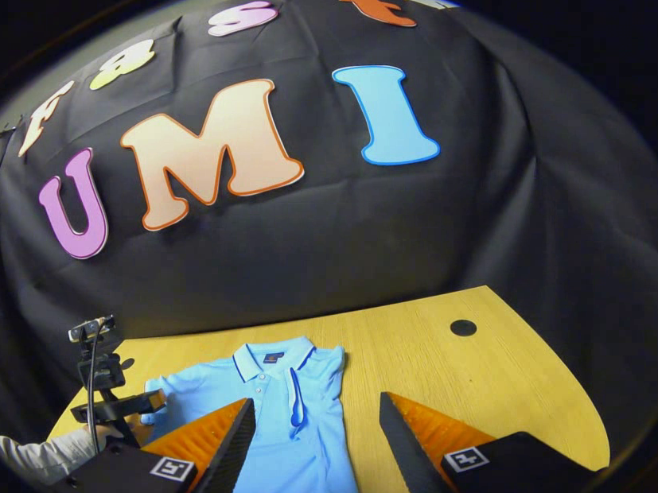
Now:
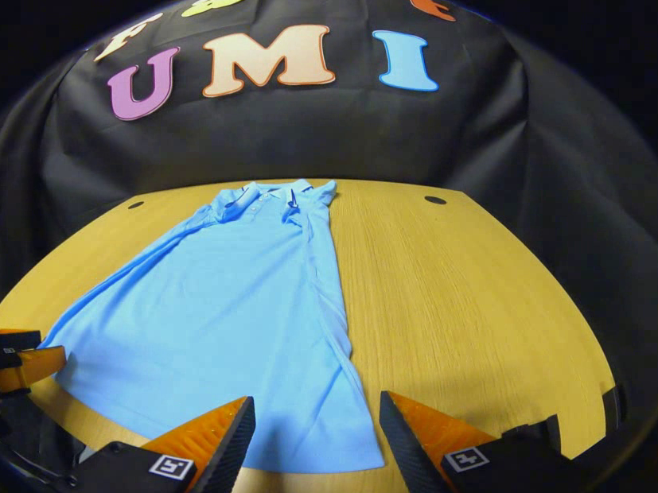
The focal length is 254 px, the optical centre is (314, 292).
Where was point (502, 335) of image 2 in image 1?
out of view
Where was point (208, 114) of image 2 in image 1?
[163, 253]
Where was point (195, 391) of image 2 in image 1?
out of view
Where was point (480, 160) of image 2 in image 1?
[502, 235]
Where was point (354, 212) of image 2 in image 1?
[376, 402]
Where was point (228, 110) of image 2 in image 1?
[184, 245]
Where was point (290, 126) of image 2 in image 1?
[266, 260]
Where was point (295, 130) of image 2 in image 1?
[274, 264]
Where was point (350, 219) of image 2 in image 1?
[373, 422]
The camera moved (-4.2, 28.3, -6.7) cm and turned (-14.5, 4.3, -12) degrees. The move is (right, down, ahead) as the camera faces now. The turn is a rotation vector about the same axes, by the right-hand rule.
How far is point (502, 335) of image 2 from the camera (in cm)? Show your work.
Match in image 1: out of view, so can't triangulate
Estimated depth ≈ 21.5 cm
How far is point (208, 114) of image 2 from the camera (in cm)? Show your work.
Match in image 1: (163, 253)
Lens distortion: too large to triangulate
Estimated depth ≈ 49.2 cm
